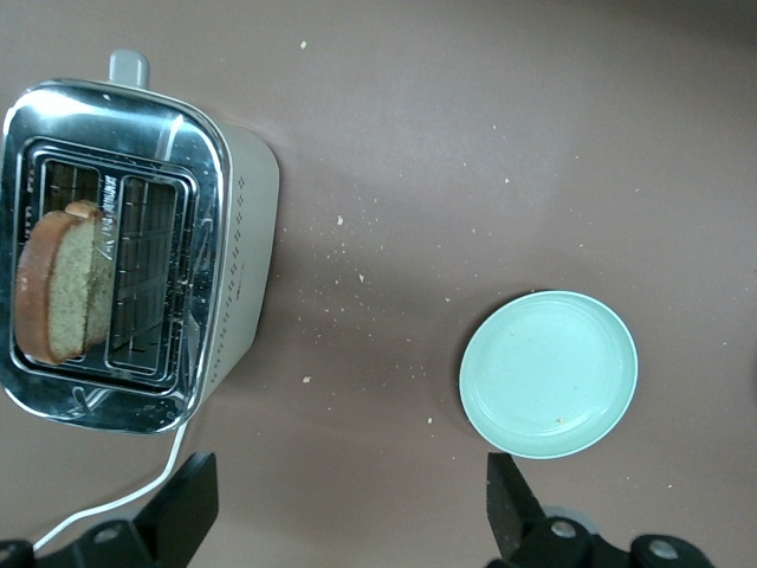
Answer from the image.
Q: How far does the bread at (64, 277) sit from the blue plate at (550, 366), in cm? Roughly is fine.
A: 47 cm
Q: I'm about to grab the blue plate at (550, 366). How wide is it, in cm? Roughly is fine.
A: 20 cm
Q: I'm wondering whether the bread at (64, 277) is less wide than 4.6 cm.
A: nope
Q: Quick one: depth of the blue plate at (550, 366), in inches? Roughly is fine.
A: 21 in
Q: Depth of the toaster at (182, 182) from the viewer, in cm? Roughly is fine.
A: 30 cm
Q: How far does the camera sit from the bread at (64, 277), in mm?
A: 283 mm
